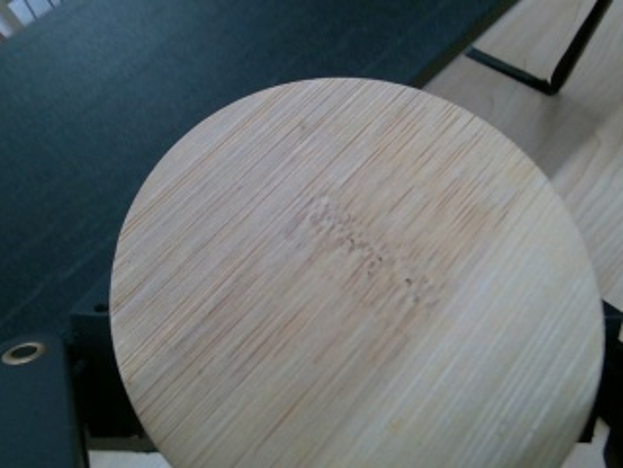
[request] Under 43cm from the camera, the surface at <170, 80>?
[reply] yep
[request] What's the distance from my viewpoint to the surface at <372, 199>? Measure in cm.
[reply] Maybe 7.2cm.
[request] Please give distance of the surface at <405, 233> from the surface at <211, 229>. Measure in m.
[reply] approx 0.032m
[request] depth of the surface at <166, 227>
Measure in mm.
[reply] I'd say 69mm.
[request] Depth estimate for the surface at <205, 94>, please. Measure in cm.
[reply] Around 21.4cm.
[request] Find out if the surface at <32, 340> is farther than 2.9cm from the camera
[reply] yep
